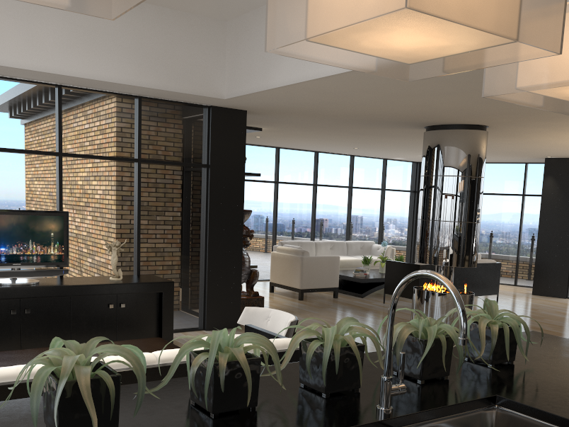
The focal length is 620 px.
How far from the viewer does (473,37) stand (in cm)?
161

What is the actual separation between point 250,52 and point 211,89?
66cm

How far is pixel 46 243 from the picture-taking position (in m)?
6.31

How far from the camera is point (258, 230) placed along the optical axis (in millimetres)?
12859

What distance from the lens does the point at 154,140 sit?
741 cm

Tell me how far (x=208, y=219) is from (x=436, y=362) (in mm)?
5862

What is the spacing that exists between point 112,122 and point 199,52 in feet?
4.03

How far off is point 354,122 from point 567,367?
6480 millimetres

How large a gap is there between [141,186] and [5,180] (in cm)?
143

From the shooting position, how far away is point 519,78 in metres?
2.13

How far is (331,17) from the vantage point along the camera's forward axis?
152 centimetres

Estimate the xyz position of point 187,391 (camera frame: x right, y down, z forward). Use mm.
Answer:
(-289, 531, 1829)

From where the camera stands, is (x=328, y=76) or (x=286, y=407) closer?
(x=286, y=407)

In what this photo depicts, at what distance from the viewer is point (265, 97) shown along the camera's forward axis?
6.88m

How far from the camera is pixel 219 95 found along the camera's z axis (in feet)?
23.4

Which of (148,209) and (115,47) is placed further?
(148,209)

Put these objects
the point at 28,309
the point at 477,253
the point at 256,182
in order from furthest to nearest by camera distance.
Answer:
the point at 256,182
the point at 477,253
the point at 28,309

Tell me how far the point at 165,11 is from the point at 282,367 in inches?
223

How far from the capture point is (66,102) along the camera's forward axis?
6874 mm

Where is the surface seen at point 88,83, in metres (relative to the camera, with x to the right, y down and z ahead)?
(-1.97, -1.30, 6.60)

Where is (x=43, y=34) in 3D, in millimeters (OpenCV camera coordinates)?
(-2223, -1635, 6117)

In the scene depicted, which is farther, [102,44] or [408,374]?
[102,44]

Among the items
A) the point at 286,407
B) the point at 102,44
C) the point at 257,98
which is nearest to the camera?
the point at 286,407
